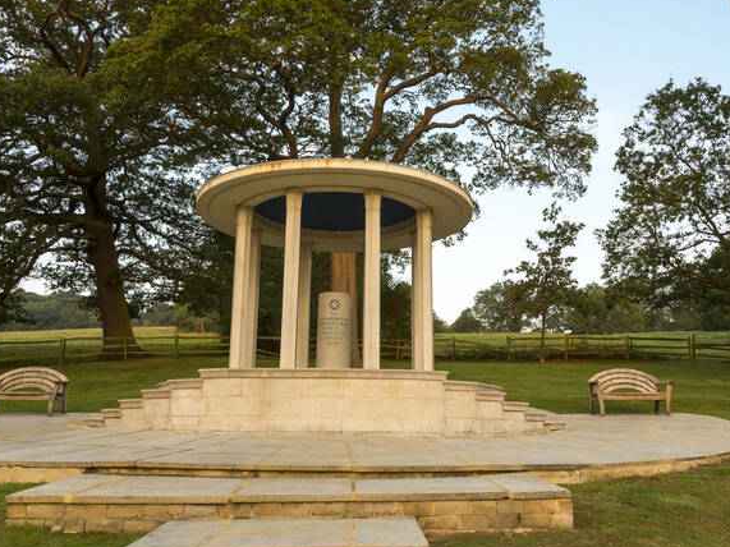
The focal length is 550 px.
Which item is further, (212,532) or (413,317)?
(413,317)

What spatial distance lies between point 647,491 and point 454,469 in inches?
75.8

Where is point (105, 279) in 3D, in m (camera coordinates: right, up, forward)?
(-12.85, -0.28, 26.39)

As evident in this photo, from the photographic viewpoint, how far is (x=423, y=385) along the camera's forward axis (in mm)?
9432

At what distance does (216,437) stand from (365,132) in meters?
19.9

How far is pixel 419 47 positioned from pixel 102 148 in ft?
47.9

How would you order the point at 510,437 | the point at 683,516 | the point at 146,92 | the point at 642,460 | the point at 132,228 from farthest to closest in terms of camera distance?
the point at 132,228 > the point at 146,92 > the point at 510,437 > the point at 642,460 > the point at 683,516

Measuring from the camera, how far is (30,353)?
28529mm

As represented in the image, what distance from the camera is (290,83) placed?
72.5 ft

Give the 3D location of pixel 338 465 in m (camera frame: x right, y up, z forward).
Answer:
(-0.28, -2.00, 5.66)

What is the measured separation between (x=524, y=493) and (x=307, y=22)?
1664 centimetres

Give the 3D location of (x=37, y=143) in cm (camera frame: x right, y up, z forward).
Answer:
(-1431, 568, 2324)

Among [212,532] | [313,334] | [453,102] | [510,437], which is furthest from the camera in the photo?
[313,334]

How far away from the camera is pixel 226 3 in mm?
18233

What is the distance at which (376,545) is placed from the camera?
148 inches

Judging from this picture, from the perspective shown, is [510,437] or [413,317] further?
[413,317]

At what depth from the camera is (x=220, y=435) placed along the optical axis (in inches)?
346

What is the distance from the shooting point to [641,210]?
26.6 metres

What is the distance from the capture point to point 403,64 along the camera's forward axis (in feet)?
63.4

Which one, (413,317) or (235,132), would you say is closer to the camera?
(413,317)

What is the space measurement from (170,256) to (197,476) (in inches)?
902

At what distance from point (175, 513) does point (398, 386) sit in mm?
5256

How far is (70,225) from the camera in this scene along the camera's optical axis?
2396 centimetres
